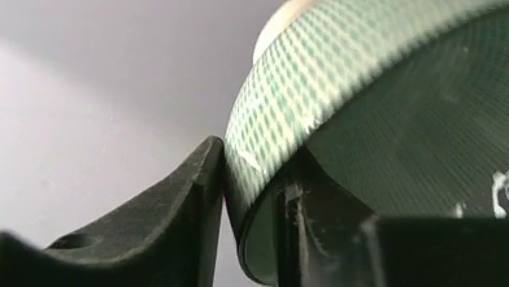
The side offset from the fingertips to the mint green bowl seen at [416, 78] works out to 5 cm to the right.
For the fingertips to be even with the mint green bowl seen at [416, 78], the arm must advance 3 cm.
